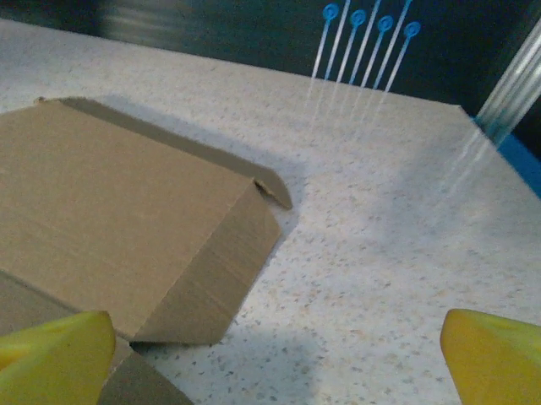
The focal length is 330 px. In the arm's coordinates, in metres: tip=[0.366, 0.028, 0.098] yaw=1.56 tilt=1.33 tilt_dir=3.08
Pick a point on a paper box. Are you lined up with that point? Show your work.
Paper box: pixel (111, 220)
Spot straight below the gripper: below the image
Gap right in the image ≈ -0.086 m
Gap up in the image ≈ 0.093 m
Image right, in the arm's axes = (cos(yaw), sin(yaw)) = (cos(1.56), sin(1.56)) = (0.011, 1.000)
Image up, in the arm's axes = (-sin(yaw), cos(yaw)) = (-1.000, 0.011)
Move = gap right · image right + gap up · image up = -0.086 · (0.011, 1.000) + 0.093 · (-1.000, 0.011) = (-0.094, -0.085) m
Goal = tip + move = (0.366, 0.028) + (-0.094, -0.085) = (0.272, -0.057) m
Distance to move = √((-0.094)² + (-0.085)²) = 0.127 m
Lined up (within 0.02 m)? 0.127 ≥ 0.02, so no
